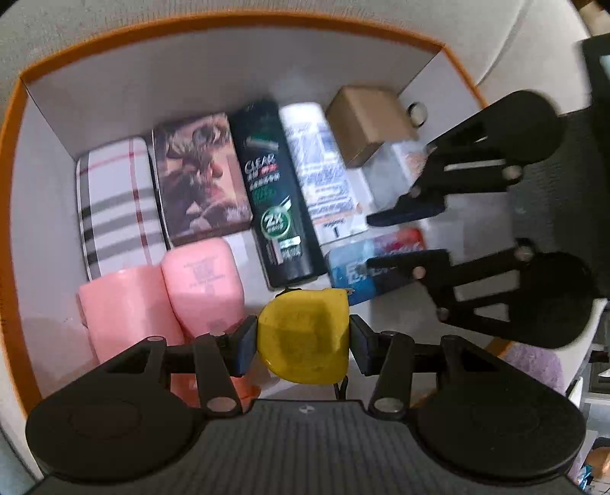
Prompt: dist the pink bottles at [201, 281] to the dark shampoo bottle at [275, 190], in meters? Digits only.
Response: 0.073

Prompt: Report the depth value at point [95, 222]. Measure in meters. Digits only.
Response: 0.145

Prompt: What is the depth value of the dark shampoo bottle at [275, 190], in meters? Digits only.
Response: 0.174

Prompt: Which lies at the greater depth: the yellow tape measure at [305, 335] or the pink bottles at [201, 281]?
Response: pink bottles

Prompt: Checking: how far is point [177, 79] from my camera right now, in meters? Digits only.
Response: 0.130

